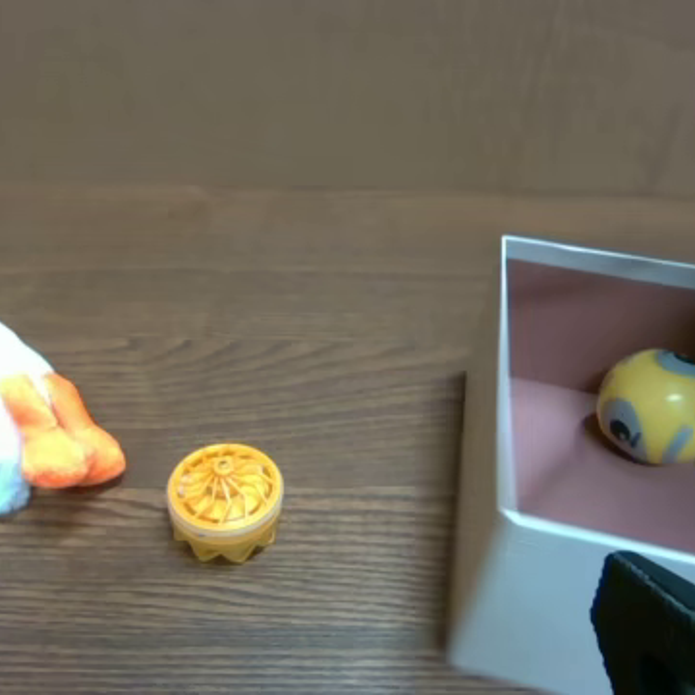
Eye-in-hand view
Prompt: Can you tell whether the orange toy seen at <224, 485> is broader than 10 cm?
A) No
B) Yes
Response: A) No

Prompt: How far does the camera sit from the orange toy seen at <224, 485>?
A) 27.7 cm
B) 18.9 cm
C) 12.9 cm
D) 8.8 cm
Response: A) 27.7 cm

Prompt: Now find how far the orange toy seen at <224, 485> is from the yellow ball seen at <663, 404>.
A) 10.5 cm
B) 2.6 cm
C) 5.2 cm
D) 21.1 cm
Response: D) 21.1 cm

